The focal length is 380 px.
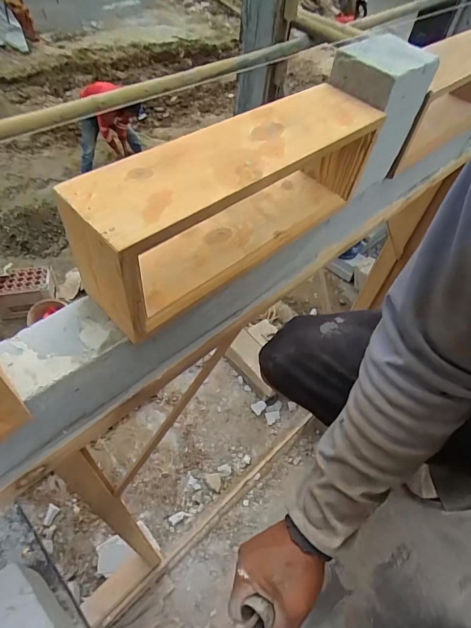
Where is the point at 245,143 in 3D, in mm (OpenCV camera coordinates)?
(11, -194, 436)

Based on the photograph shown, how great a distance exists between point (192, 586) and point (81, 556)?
66.1cm

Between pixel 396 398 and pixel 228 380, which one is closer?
pixel 396 398

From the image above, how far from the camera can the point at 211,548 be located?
2233 mm

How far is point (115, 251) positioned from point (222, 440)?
2.514m

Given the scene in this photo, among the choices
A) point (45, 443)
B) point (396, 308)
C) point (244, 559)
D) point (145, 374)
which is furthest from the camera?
point (145, 374)

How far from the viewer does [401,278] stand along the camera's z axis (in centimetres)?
33.5

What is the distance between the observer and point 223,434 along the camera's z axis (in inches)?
105.84

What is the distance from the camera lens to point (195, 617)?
2.028 m

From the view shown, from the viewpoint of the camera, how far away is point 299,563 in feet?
1.162

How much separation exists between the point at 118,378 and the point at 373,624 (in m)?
0.453

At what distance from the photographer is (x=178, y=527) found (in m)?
2.290

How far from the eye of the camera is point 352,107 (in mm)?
512

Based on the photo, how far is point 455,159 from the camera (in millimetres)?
963

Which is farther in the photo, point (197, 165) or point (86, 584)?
point (86, 584)

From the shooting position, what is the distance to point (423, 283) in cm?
31.4

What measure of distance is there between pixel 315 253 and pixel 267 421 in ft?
7.413

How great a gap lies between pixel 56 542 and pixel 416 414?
2.566 m

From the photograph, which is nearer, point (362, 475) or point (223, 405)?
point (362, 475)

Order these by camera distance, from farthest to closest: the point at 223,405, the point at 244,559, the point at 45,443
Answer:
the point at 223,405 > the point at 45,443 > the point at 244,559

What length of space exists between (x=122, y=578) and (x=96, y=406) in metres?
1.688

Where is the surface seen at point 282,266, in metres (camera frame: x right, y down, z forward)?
(0.076, -0.077, 0.622)

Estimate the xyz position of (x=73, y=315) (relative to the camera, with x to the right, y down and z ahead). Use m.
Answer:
(-0.195, 0.002, 0.462)
